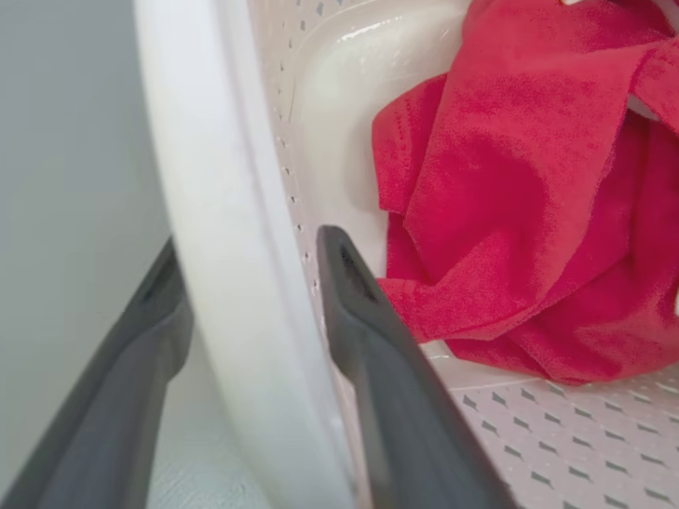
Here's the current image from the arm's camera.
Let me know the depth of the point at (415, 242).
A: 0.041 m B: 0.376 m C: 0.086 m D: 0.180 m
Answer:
D
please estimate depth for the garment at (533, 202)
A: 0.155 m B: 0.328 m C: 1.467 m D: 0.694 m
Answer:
A
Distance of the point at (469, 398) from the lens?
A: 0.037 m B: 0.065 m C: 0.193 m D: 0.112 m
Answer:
C
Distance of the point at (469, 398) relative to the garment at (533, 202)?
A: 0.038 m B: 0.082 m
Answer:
B
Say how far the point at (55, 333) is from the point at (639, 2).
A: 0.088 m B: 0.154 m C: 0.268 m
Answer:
C
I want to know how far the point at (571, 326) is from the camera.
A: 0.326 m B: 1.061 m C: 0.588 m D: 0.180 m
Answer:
D
